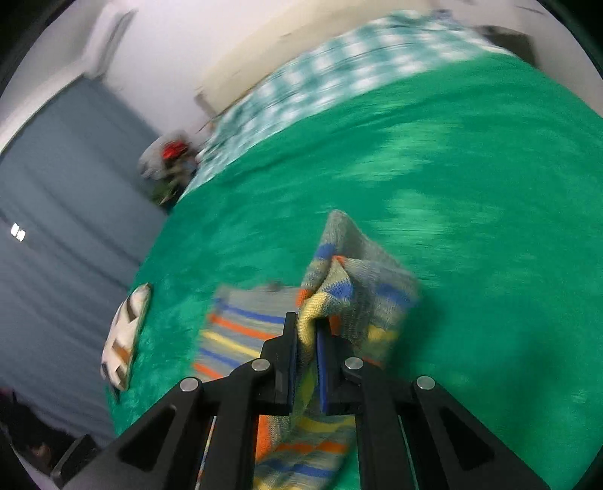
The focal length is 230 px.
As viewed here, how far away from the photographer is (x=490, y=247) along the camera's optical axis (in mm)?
163

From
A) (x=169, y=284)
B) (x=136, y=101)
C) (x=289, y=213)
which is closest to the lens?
(x=289, y=213)

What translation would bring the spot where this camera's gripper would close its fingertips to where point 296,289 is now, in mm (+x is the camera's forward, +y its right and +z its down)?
(150, -10, 2)

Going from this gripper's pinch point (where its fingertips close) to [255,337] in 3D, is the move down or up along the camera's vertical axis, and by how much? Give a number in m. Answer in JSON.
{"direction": "down", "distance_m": 0.067}

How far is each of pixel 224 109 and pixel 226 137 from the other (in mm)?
375

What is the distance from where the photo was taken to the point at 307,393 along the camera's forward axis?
108 millimetres

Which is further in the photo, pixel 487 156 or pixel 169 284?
pixel 169 284

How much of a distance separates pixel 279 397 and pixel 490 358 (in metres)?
0.166

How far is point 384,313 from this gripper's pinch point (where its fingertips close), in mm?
45

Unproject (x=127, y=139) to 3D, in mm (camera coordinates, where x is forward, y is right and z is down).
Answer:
(1494, -1682, -1129)

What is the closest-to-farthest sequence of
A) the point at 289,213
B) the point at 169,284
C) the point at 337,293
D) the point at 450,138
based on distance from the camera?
the point at 337,293
the point at 450,138
the point at 289,213
the point at 169,284

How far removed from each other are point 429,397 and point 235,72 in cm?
166.7

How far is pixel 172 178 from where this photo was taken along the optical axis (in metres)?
1.836

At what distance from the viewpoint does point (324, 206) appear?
1.125 ft

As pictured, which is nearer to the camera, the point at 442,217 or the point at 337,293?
the point at 337,293

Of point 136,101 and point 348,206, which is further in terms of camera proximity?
point 136,101

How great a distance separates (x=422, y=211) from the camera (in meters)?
0.232

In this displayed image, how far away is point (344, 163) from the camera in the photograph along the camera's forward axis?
0.375m

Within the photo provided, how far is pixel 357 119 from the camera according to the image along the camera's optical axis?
44.9cm

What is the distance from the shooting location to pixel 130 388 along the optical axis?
1.498 feet

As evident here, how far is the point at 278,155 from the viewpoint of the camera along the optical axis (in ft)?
1.895

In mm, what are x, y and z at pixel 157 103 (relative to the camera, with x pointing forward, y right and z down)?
(1455, -1359, -1432)

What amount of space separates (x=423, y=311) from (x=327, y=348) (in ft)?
0.444

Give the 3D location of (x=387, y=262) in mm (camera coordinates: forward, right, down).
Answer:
(153, 57, 3)

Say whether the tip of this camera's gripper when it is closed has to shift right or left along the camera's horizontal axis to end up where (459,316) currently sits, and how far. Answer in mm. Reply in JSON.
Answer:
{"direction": "right", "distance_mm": 129}

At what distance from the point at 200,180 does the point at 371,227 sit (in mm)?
1217

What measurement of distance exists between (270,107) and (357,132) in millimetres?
814
